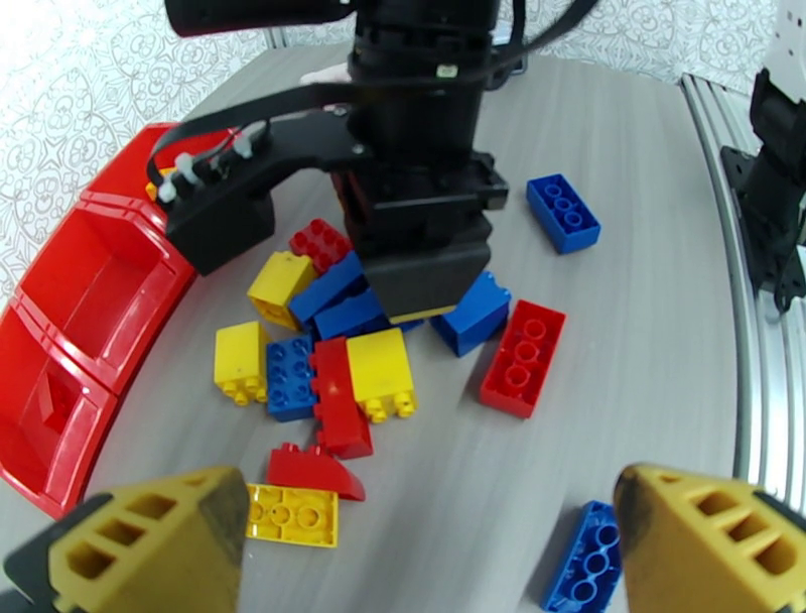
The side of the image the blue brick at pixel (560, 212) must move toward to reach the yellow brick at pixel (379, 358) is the left.
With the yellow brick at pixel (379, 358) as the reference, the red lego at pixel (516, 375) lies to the right in the picture.
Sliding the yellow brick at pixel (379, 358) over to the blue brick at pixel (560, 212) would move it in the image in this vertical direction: up.
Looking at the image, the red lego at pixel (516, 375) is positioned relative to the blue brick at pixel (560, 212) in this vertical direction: down.
